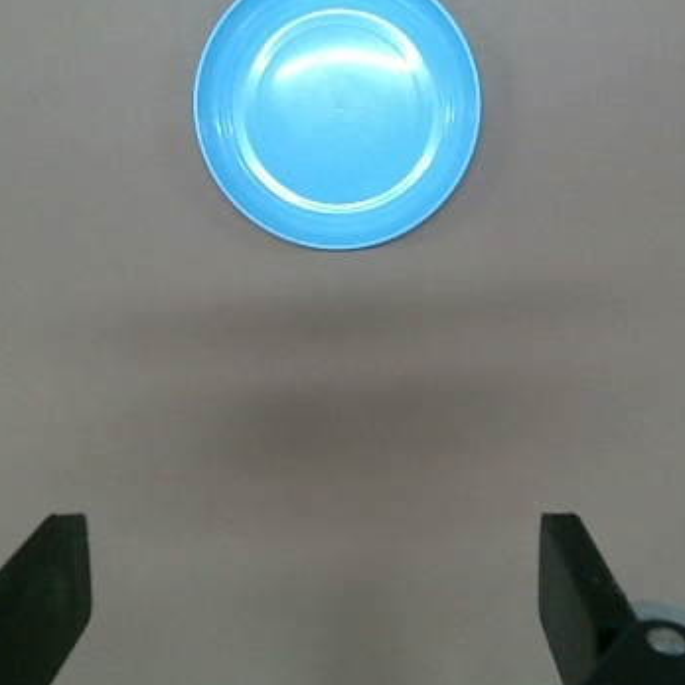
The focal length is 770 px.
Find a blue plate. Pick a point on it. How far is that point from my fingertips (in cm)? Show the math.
Where the fingertips would meet: pixel (317, 530), depth ~ 16.4 cm
Blue plate: pixel (340, 95), depth ~ 54.4 cm
Ahead = object depth - fingertip depth = 54.4 - 16.4 = 38.0 cm
Right of the fingertips ~ -0.7 cm
Down from the fingertips ~ -16.6 cm
Straight-line distance = sqrt(ahead**2 + right**2 + down**2) = sqrt(38.0**2 + (-0.7)**2 + (-16.6)**2) = 41.5 cm
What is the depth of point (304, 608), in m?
0.605
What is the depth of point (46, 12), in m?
0.538
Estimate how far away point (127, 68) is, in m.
0.545
